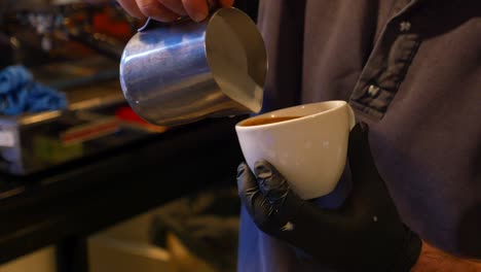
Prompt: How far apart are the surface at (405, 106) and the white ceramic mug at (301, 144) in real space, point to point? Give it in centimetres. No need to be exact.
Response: 12 cm

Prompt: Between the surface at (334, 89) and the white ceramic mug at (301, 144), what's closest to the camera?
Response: The white ceramic mug at (301, 144)

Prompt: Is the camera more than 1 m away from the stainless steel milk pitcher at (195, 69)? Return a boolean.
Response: False

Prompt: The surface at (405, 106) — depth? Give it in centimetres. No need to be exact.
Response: 79 cm

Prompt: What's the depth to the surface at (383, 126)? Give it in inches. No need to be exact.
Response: 32 in

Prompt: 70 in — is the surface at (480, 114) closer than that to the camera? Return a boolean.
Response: True

